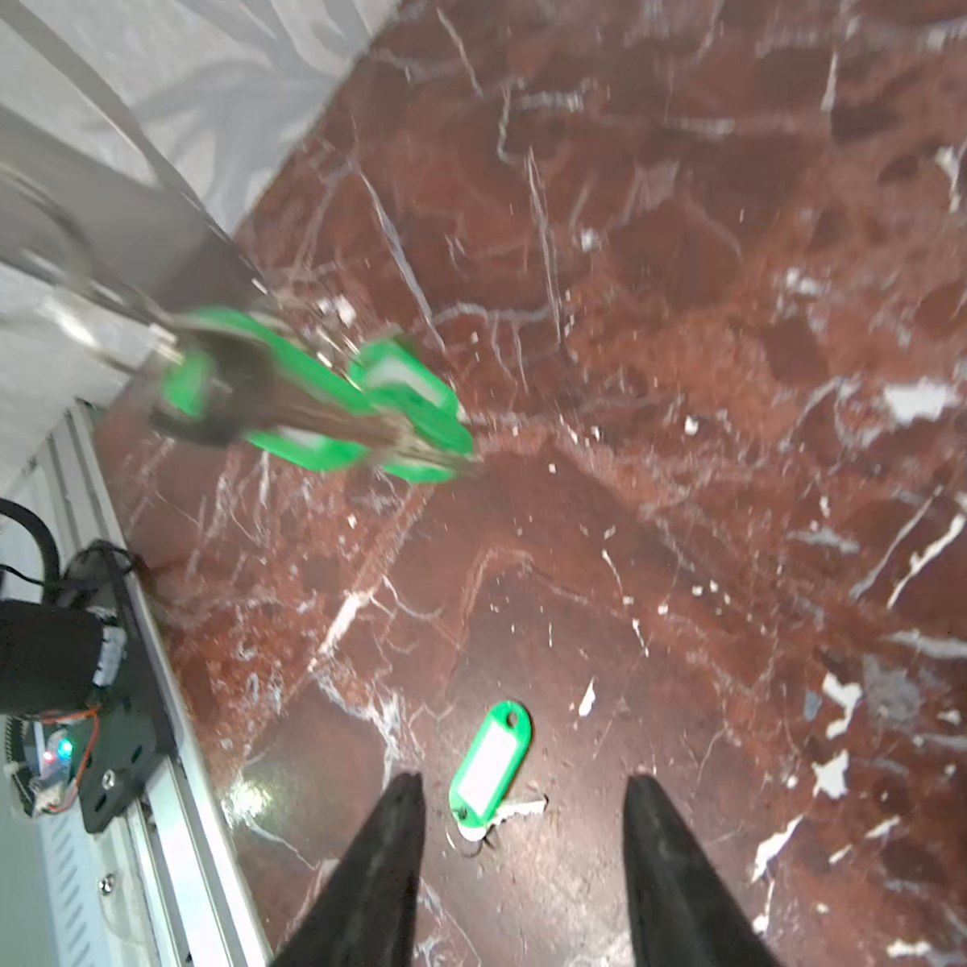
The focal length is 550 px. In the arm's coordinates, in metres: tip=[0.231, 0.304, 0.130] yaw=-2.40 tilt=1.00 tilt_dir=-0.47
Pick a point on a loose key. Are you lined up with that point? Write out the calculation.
Loose key: pixel (489, 766)
Going straight down, the gripper lands at: (677, 776)
Gap right in the picture ~ -0.075 m
Gap up in the picture ~ 0.004 m
Picture right, in the arm's axes = (cos(yaw), sin(yaw)) = (cos(-2.40), sin(-2.40)) = (-0.737, -0.675)
Picture up, in the arm's axes = (-sin(yaw), cos(yaw)) = (0.675, -0.737)
Move = gap right * picture right + gap up * picture up = -0.075 * (-0.737, -0.675) + 0.004 * (0.675, -0.737) = (0.058, 0.048) m
Target = tip + move = (0.231, 0.304) + (0.058, 0.048) = (0.289, 0.352) m
Distance to move = sqrt(0.058**2 + 0.048**2) = 0.075 m
Lined up (within 0.02 m)? 0.075 >= 0.02, so no
